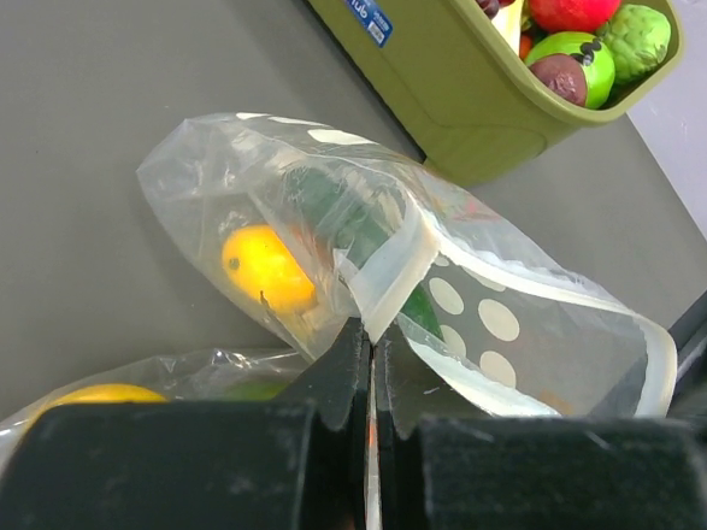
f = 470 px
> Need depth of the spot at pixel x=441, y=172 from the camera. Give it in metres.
Roughly 0.467 m from the viewpoint.
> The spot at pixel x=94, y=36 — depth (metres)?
Somewhere near 0.387 m.
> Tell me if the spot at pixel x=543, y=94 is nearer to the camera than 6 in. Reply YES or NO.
NO
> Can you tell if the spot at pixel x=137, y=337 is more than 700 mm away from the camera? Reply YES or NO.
NO
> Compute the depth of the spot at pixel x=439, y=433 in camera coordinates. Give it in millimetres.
33 mm, roughly.
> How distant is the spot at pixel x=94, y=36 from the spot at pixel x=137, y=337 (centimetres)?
approx 25.2 cm
